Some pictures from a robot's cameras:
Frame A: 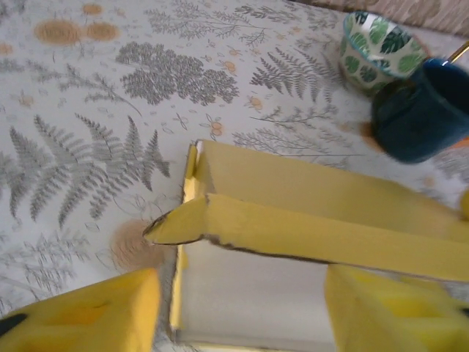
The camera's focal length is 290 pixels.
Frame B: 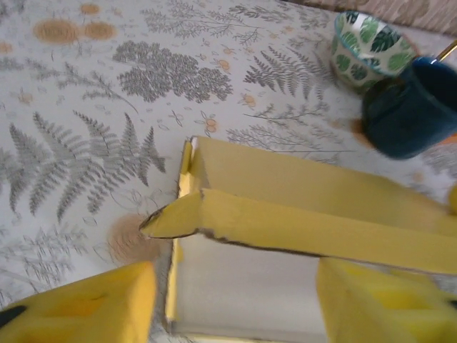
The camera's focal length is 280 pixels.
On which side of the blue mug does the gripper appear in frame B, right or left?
left
